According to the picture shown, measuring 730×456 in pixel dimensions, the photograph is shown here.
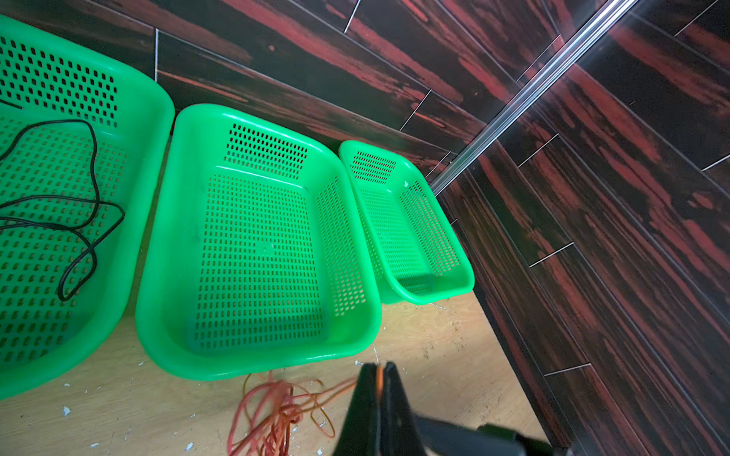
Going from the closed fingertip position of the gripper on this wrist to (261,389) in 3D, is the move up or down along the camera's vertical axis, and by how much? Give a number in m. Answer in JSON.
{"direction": "down", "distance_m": 0.134}

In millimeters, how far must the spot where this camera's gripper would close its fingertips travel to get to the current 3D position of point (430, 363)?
456

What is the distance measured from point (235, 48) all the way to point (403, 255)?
47.7cm

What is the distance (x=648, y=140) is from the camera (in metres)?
0.509

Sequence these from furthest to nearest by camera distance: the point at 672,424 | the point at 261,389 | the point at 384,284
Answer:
1. the point at 672,424
2. the point at 384,284
3. the point at 261,389

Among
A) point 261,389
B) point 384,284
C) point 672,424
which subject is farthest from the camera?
point 672,424

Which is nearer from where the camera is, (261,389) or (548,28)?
(261,389)

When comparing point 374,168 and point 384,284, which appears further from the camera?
point 374,168

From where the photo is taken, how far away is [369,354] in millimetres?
431

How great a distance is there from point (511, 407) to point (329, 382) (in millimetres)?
440

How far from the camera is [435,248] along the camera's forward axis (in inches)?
25.32

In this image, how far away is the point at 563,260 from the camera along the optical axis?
60.8cm

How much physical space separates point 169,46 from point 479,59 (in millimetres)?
547

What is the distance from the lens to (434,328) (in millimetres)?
554

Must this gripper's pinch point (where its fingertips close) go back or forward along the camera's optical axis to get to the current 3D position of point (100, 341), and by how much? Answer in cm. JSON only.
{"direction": "forward", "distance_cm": 10.4}

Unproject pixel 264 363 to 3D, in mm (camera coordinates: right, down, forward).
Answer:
(-110, 120, 250)

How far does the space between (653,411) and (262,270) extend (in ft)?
2.513

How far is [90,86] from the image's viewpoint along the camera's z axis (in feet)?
1.097

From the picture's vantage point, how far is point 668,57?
0.494 metres

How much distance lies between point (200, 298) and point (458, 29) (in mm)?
589

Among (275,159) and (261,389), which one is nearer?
(261,389)

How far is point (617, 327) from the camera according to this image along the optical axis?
0.534m

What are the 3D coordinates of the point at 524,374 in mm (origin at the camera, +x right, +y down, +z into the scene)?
(384, 346, 667)

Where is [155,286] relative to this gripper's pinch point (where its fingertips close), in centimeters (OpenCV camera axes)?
(-20.2, -0.4, 14.0)

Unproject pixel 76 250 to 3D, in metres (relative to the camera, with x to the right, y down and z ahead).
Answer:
(-0.334, 0.019, 0.284)

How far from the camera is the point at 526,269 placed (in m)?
0.669

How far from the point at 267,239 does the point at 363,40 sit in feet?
1.156
